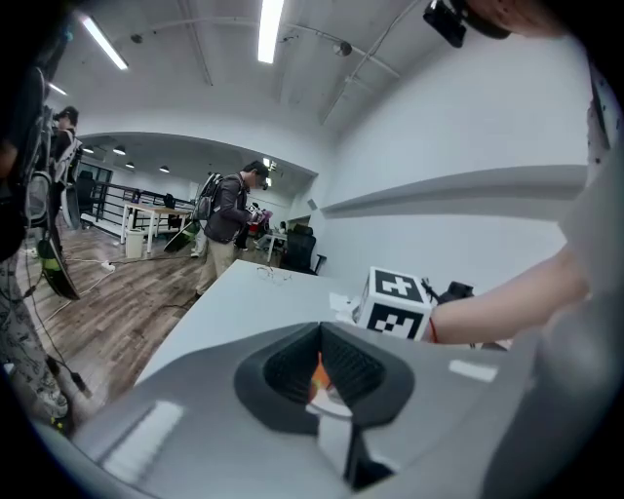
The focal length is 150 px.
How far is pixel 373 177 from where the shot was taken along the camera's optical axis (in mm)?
1189

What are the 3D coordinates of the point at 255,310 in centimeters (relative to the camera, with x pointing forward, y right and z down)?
(35.3, -15.4, 16.0)

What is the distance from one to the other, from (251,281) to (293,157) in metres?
2.44

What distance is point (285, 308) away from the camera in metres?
0.41

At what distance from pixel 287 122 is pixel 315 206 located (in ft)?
5.35

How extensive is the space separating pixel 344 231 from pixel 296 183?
3.55 meters

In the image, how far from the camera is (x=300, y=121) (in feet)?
7.11

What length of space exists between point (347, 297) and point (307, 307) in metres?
0.24

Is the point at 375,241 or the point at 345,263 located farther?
the point at 345,263

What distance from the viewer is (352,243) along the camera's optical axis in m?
1.54

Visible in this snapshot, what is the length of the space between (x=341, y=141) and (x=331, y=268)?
85.58 inches

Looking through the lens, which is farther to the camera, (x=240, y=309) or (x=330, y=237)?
(x=330, y=237)

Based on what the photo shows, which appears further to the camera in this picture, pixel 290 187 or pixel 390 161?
pixel 290 187

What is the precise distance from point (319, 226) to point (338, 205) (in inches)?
26.14

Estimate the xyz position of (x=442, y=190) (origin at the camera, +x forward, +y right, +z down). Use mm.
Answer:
(702, 779, -361)

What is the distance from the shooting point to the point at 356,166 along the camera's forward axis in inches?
60.56

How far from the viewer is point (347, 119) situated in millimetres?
1974

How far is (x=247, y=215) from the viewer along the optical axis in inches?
44.28

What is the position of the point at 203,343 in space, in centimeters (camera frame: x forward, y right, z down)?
(18.9, -18.9, 16.1)

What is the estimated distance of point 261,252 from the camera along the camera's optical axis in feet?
13.05

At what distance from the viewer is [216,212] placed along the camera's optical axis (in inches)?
40.10

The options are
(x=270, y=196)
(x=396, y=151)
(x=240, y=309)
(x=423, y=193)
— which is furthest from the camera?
(x=270, y=196)

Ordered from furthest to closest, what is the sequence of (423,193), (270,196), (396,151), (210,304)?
(270,196)
(396,151)
(423,193)
(210,304)
